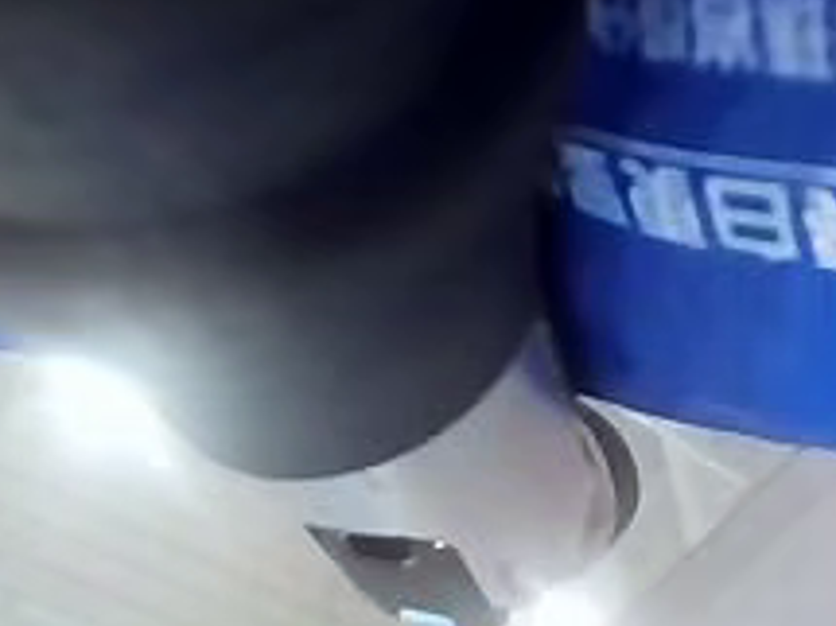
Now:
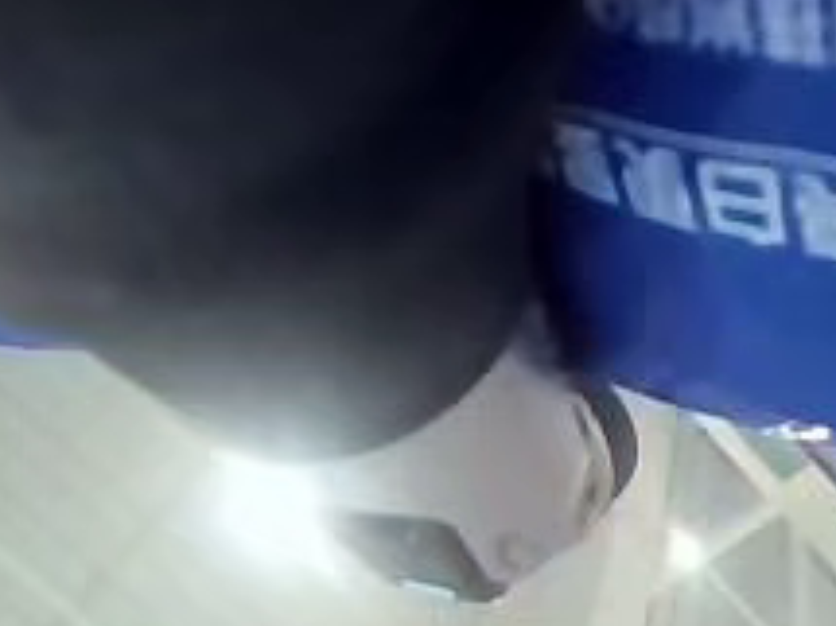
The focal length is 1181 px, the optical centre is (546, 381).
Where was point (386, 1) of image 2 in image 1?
on the gripper
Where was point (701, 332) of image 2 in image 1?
on the gripper
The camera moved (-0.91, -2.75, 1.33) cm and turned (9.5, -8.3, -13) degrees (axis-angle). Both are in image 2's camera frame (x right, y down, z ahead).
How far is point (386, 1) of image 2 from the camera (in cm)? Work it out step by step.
Same point in image 1: it moves with the camera, so can't triangulate
Estimated depth ≈ 5.2 cm
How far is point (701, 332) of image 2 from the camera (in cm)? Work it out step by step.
Same point in image 1: it moves with the camera, so can't triangulate
Estimated depth ≈ 8.0 cm
